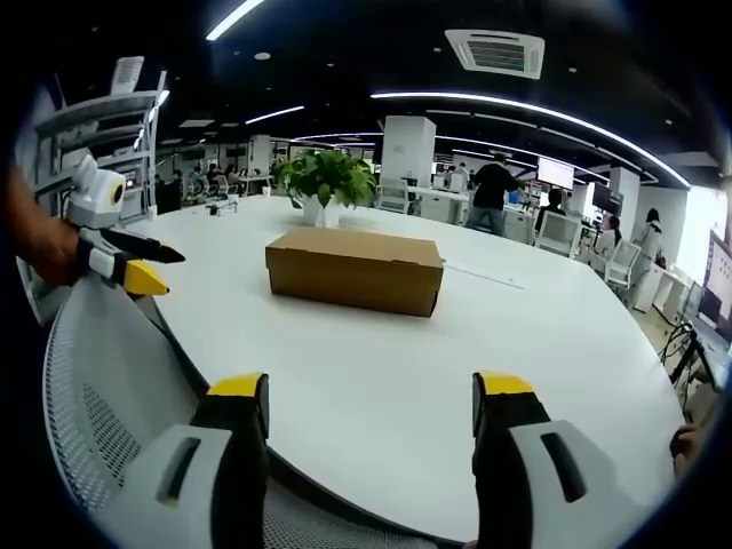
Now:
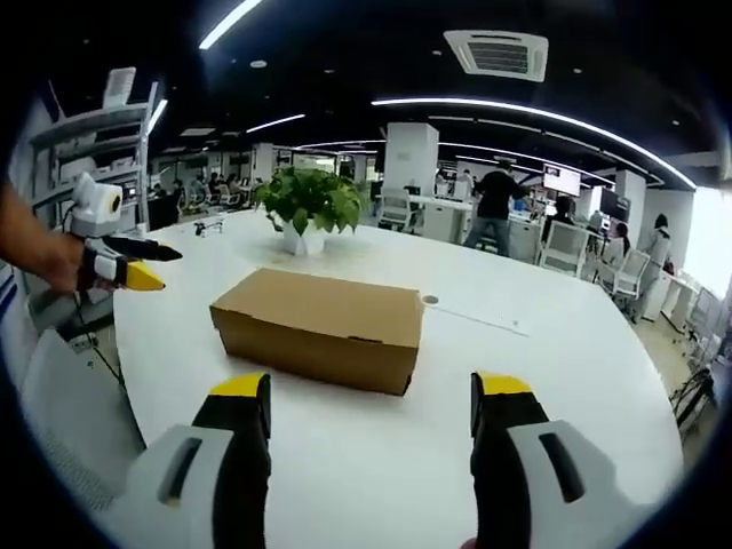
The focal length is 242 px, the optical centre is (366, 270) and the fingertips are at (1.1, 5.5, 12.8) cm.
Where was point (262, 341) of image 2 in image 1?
[308, 276]
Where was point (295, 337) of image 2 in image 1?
[340, 268]
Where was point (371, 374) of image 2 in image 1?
[402, 298]
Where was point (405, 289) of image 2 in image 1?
[424, 240]
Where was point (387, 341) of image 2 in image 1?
[422, 263]
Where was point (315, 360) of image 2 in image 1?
[353, 289]
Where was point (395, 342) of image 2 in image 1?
[427, 264]
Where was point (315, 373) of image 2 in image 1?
[352, 301]
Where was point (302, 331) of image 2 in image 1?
[351, 258]
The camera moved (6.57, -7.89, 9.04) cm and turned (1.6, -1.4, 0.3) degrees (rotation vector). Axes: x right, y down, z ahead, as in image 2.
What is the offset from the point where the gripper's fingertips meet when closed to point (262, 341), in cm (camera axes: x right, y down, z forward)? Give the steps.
Match in image 1: (308, 276)
Lens distortion: too large to triangulate
Estimated depth ≈ 30.0 cm
Right of the camera ≈ -14.4 cm
Down from the camera ≈ 9.7 cm
Offset = (right, down, depth) − fingertips = (-14.4, 9.7, 30.0) − (1.1, 5.5, 12.8) = (-15.5, 4.2, 17.2) cm
Between the fingers? no
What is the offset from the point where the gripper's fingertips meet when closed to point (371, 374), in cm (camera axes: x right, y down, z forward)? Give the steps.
Match in image 1: (402, 298)
Lens distortion: too large to triangulate
Estimated depth ≈ 28.4 cm
Right of the camera ≈ 0.5 cm
Down from the camera ≈ 13.1 cm
Offset = (right, down, depth) − fingertips = (0.5, 13.1, 28.4) − (1.1, 5.5, 12.8) = (-0.6, 7.6, 15.6) cm
Between the fingers? no
